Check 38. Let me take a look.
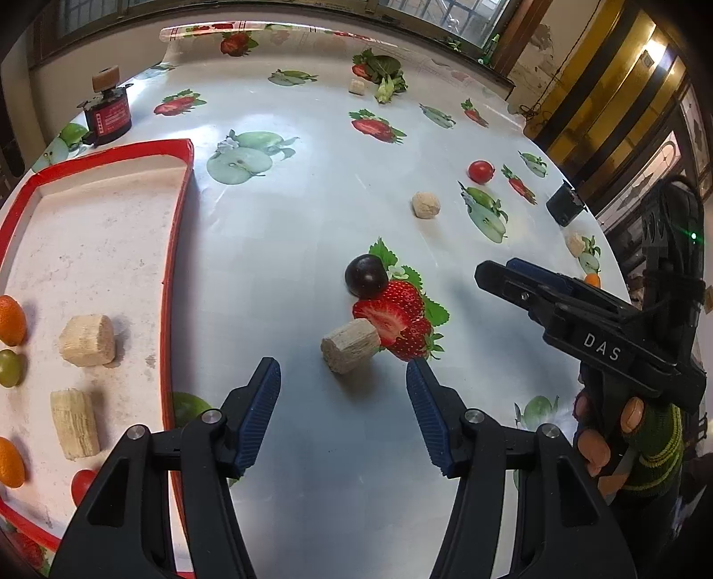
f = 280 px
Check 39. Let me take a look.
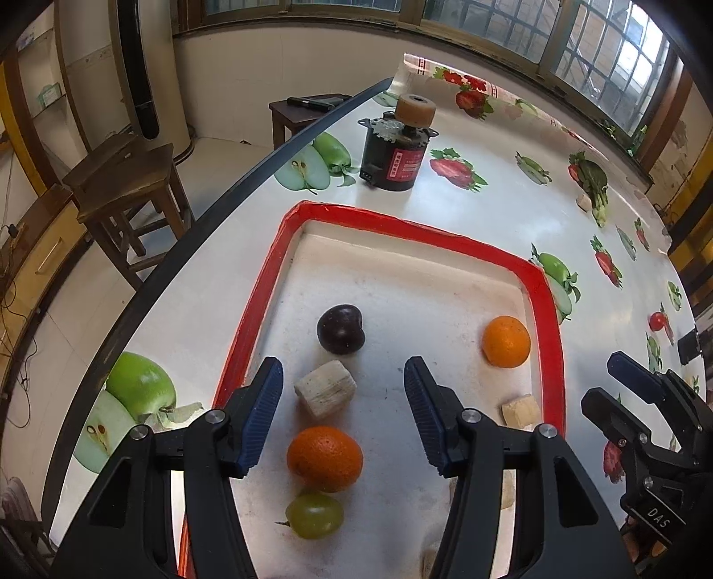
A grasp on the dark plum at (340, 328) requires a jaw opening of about 2.5 cm.
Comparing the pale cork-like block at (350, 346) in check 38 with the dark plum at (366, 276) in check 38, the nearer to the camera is the pale cork-like block.
